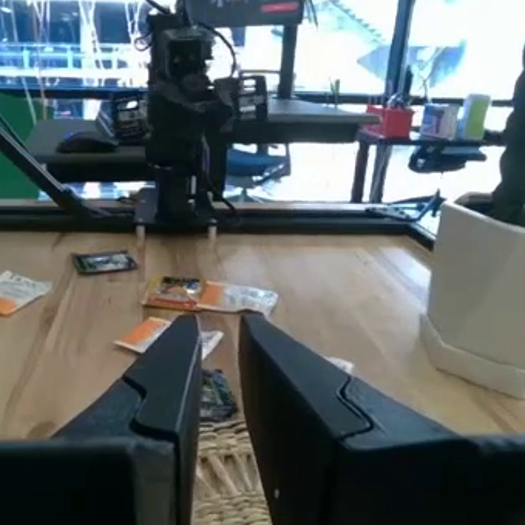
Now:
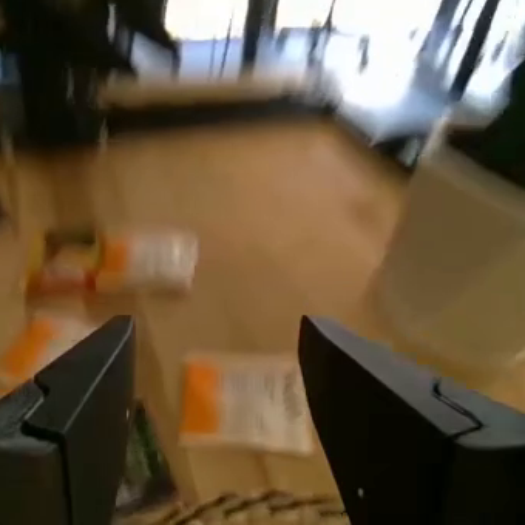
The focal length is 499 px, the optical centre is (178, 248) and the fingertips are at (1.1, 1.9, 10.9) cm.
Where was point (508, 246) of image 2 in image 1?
[507, 259]
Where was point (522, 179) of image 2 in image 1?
[519, 222]
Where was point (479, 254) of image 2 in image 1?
[489, 271]
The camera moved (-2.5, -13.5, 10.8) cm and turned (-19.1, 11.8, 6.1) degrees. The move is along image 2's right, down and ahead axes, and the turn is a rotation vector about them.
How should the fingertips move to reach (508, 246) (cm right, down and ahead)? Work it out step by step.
In image 1: (507, 259)
Lens distortion: small
Without the rotation = (507, 259) rotated by (19.1, -11.8, -6.1) degrees = (380, 66)
Shift in y = 66 - 246 = -180 px
Pixels from centre = 66 - 248 = -182 px
Depth = (focal length * move down - pixels from centre * move ahead) / shift = (499 * (-13.5) - (-182) * 10.8) / (-180) = (-6736.5 - (-1965.6)) / (-180) = -4770.9 / (-180) = 26.5 cm
Right of the camera: about 17.8 cm
Down from the camera: about -0.1 cm
From the fingertips = (right, down, depth) - fingertips = (17.8, -0.1, 26.5) - (1.1, 1.9, 10.9) = (16.7, -2.0, 15.6) cm
If I closed now, would that point be between the fingertips? no
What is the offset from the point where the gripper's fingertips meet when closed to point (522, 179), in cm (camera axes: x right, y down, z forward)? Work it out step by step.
In image 1: (519, 222)
Lens distortion: small
Without the rotation = (519, 222) rotated by (19.1, -11.8, -6.1) degrees = (393, 27)
Shift in y = 27 - 179 = -152 px
Pixels from centre = 27 - 248 = -221 px
Depth = (focal length * move down - pixels from centre * move ahead) / shift = (499 * (-13.5) - (-221) * 10.8) / (-152) = (-6736.5 - (-2386.8)) / (-152) = -4349.7 / (-152) = 28.6 cm
Right of the camera: about 20.0 cm
Down from the camera: about -4.0 cm
From the fingertips = (right, down, depth) - fingertips = (20.0, -4.0, 28.6) - (1.1, 1.9, 10.9) = (18.9, -5.9, 17.7) cm
If I closed now, would that point be between the fingertips? no
